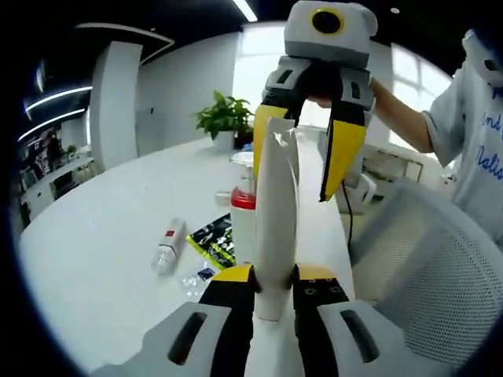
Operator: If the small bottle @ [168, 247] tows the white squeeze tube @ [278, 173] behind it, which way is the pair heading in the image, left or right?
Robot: left
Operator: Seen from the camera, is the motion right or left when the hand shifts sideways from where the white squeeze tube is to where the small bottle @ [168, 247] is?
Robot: left
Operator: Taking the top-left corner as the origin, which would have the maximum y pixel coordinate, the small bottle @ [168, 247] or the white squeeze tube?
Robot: the small bottle
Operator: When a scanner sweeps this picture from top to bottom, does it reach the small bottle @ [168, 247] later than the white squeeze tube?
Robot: yes
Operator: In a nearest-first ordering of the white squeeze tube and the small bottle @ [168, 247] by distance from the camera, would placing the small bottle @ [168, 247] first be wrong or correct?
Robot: wrong
